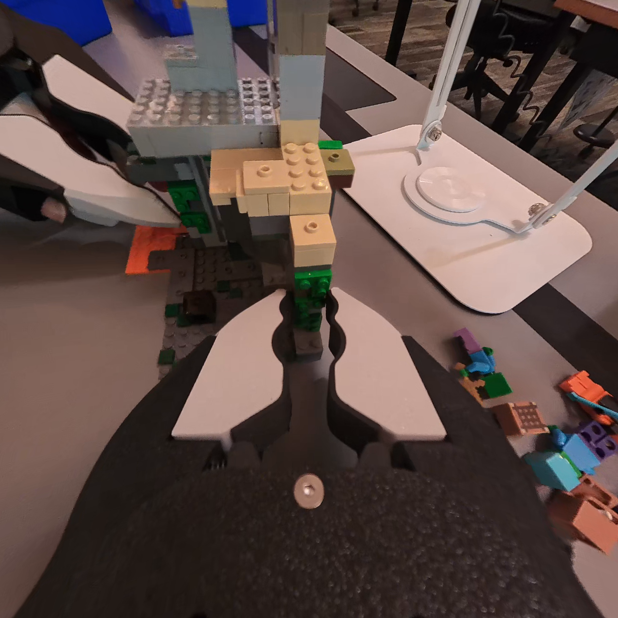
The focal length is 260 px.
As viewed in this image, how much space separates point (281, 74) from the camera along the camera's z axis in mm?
88

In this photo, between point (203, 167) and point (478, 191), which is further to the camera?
point (478, 191)

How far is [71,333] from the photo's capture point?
164 millimetres

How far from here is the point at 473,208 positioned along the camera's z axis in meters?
0.231

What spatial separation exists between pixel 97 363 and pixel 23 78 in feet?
0.522

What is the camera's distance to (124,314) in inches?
6.80

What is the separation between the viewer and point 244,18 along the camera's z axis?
442 millimetres

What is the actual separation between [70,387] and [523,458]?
0.258 meters

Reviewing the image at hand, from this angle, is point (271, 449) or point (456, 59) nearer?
point (271, 449)

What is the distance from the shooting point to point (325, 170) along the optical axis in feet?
0.363

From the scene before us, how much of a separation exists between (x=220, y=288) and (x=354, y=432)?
13.9 cm

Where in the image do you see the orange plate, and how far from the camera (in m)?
(150, 244), 0.200 m

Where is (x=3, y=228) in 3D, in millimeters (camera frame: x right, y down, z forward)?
(-238, -63, 202)

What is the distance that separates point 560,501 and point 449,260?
0.515 ft

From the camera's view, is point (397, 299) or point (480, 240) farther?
point (480, 240)

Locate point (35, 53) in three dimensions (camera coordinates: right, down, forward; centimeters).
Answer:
(-14.6, -13.7, 13.9)

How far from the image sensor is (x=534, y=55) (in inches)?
48.91

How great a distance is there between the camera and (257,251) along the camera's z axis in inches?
5.29
